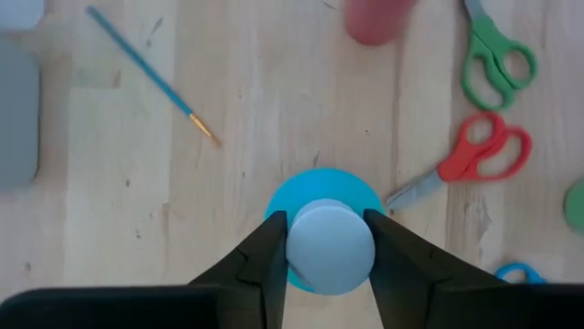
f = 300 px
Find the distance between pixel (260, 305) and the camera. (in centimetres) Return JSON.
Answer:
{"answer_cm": 6.0}
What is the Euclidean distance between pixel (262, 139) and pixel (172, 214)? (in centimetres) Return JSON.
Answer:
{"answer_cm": 10.1}
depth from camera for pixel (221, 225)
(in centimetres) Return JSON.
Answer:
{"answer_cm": 25.6}
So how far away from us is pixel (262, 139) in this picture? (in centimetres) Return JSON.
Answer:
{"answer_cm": 25.5}
